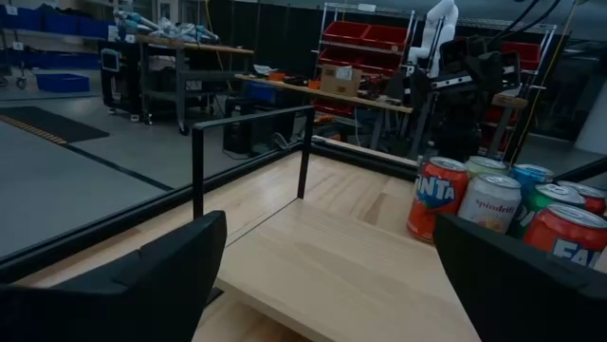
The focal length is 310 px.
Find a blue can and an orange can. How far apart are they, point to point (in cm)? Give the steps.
Blue can: pixel (532, 175), depth ≈ 43.2 cm
Orange can: pixel (443, 177), depth ≈ 43.1 cm
Offset across the image ≈ 12.9 cm
Depth offset = 43.2 - 43.1 = 0.1 cm
Distance = √(offset across the image² + depth offset²) = √(12.9² + 0.1²) = 12.9 cm
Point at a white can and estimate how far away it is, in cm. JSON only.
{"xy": [491, 199], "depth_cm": 39.6}
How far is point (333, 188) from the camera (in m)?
0.61
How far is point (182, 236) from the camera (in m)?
0.08
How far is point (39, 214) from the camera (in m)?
1.75
